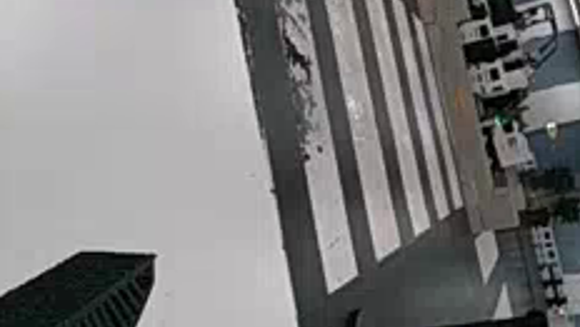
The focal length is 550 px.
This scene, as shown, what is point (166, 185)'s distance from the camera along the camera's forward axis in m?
0.491

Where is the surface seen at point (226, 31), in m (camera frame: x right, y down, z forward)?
(-0.073, -0.155, 0.632)

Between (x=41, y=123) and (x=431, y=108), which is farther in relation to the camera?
(x=431, y=108)

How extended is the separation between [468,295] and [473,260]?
2.626 ft

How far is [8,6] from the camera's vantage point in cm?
38.4

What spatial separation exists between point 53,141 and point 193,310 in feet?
0.620

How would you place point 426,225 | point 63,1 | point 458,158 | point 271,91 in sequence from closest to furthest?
point 63,1 < point 271,91 < point 426,225 < point 458,158

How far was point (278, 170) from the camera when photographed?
2.325m

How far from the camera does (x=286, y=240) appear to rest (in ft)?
7.449

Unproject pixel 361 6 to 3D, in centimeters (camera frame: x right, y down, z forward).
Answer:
(53.6, -118.3, 395.5)

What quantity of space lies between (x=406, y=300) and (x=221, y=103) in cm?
320.3

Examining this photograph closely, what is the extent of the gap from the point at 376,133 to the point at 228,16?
309.2cm

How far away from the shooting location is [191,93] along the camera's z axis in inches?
21.50

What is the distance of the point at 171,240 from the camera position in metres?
0.485

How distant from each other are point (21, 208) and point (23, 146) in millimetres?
41

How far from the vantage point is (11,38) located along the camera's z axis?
38.1 cm

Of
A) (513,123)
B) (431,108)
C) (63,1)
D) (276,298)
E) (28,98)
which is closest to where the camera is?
(28,98)

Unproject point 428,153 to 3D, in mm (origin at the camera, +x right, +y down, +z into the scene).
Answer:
(1310, -94, 5022)

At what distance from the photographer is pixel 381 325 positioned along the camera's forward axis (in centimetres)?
304.6

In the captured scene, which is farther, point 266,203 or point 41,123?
point 266,203

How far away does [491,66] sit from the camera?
861.8 centimetres

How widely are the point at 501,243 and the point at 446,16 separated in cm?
402.3

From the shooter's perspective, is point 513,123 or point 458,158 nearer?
point 458,158
